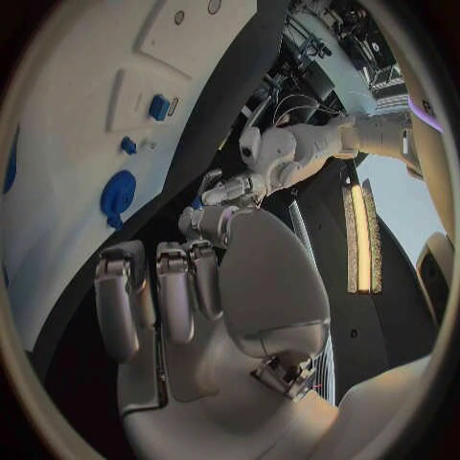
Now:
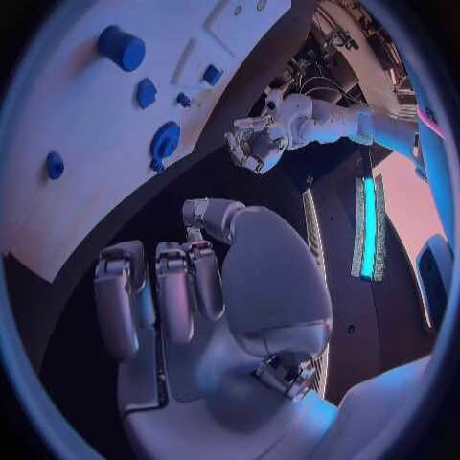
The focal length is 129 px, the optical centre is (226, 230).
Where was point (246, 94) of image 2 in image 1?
[218, 119]
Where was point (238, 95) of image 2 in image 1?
[206, 122]
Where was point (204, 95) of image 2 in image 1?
[158, 132]
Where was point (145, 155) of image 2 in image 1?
[98, 215]
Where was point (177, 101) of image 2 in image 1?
[121, 148]
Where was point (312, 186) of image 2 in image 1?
[298, 197]
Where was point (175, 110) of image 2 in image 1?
[121, 160]
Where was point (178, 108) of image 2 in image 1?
[124, 157]
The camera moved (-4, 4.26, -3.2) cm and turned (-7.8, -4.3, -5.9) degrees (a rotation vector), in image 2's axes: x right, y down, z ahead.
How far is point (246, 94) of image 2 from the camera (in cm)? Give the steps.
Same point in image 1: (218, 119)
Lens distortion: too large to triangulate
Depth by eye: about 35.2 cm
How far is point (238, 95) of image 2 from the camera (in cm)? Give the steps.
Same point in image 1: (206, 122)
Lens distortion: too large to triangulate
Depth by eye: about 30.8 cm
